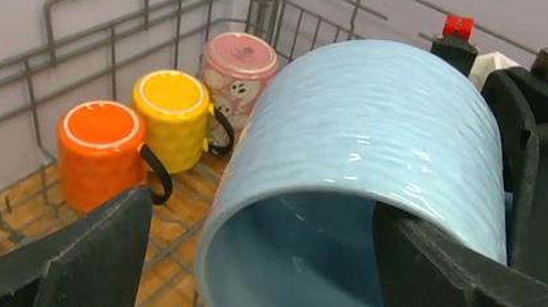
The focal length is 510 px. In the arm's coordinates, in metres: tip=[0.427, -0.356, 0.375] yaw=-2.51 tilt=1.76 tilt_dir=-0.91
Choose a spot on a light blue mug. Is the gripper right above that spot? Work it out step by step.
Light blue mug: at (363, 124)
Going straight down, the gripper lands at: (260, 205)
Offset right in the image ≈ 0.023 m
Offset up in the image ≈ 0.008 m
Image right, in the arm's axes = (cos(yaw), sin(yaw)) = (cos(-2.51), sin(-2.51)) = (-0.807, -0.590)
Image up, in the arm's axes = (-sin(yaw), cos(yaw)) = (0.590, -0.807)
Move = offset right × image right + offset up × image up = 0.023 × (-0.807, -0.590) + 0.008 × (0.590, -0.807) = (-0.014, -0.020) m
Goal = tip + move = (0.427, -0.356) + (-0.014, -0.020) = (0.413, -0.376) m
Distance to move = √((-0.014)² + (-0.020)²) = 0.024 m
Lined up (within 0.02 m)? 0.024 ≥ 0.02, so no
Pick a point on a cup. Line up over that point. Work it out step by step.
Cup: at (106, 154)
Going straight down, the gripper lands at: (260, 205)
Offset right in the image ≈ -0.116 m
Offset up in the image ≈ 0.247 m
Image right, in the arm's axes = (cos(yaw), sin(yaw)) = (cos(-2.51), sin(-2.51)) = (-0.807, -0.590)
Image up, in the arm's axes = (-sin(yaw), cos(yaw)) = (0.590, -0.807)
Move = offset right × image right + offset up × image up = -0.116 × (-0.807, -0.590) + 0.247 × (0.590, -0.807) = (0.239, -0.131) m
Goal = tip + move = (0.427, -0.356) + (0.239, -0.131) = (0.666, -0.487) m
Distance to move = √(0.239² + (-0.131)²) = 0.273 m
Lined up before the move (within 0.02 m)? 0.273 ≥ 0.02, so no
